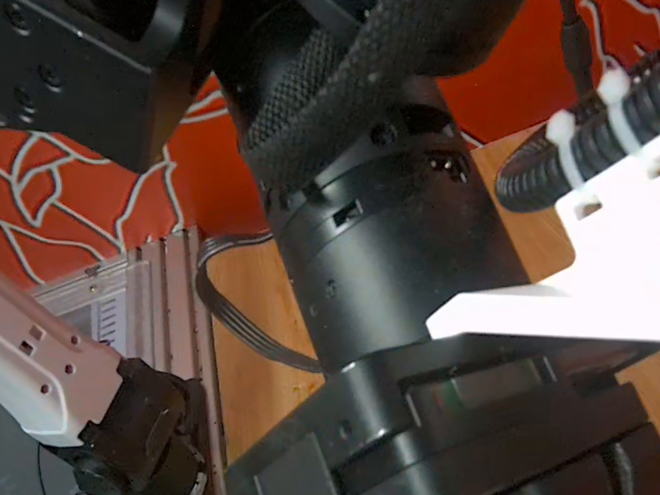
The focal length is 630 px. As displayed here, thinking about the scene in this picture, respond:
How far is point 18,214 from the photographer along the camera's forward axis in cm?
73.3

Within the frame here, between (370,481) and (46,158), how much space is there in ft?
2.21

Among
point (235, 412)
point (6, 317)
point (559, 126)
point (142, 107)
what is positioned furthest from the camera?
point (235, 412)

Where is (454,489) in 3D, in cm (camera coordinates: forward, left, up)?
(10.4, -2.2, -3.9)

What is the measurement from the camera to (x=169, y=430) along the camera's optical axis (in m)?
0.46

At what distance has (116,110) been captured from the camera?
169mm

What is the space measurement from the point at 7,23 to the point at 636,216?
0.15 metres

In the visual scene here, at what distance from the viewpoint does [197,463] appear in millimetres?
532

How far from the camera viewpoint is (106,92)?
166 millimetres

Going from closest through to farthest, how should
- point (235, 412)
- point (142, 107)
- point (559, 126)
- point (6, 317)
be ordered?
point (559, 126) < point (142, 107) < point (6, 317) < point (235, 412)

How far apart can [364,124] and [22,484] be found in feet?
1.93

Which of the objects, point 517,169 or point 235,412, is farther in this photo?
point 235,412

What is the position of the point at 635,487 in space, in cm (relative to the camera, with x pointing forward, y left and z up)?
(12.8, -6.7, -4.9)

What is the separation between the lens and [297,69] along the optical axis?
6.05 inches

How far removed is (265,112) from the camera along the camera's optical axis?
0.16 m

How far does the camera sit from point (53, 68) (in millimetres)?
168

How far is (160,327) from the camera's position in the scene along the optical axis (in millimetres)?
685

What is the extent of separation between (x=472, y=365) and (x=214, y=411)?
50.9cm

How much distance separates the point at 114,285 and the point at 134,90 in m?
0.63

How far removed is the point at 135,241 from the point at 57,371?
0.39 metres

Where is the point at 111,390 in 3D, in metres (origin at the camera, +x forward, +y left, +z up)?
(0.434, 0.148, -0.093)
